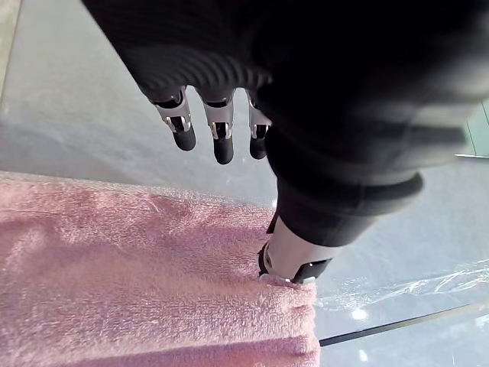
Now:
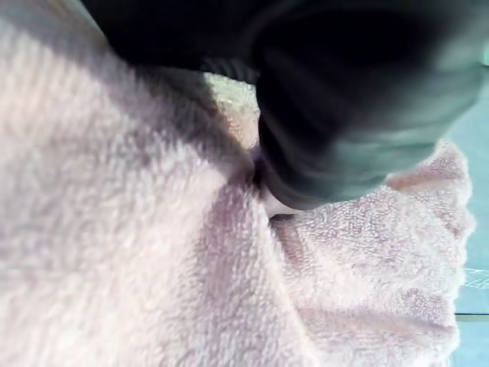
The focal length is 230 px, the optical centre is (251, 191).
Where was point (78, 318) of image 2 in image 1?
out of view
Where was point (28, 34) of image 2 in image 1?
out of view
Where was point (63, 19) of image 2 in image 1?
out of view
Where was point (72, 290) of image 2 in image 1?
out of view
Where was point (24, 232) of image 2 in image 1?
out of view
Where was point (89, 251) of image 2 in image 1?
out of view
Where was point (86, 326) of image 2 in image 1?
out of view
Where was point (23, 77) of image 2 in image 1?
out of view
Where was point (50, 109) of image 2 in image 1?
out of view
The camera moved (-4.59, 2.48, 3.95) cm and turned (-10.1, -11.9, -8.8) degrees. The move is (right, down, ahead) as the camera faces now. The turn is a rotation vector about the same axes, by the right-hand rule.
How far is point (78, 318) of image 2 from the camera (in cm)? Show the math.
In image 1: out of view, so can't triangulate
Estimated depth ≈ 7.0 cm
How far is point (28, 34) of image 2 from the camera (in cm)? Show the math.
In image 1: out of view, so can't triangulate
Estimated depth ≈ 5.9 cm
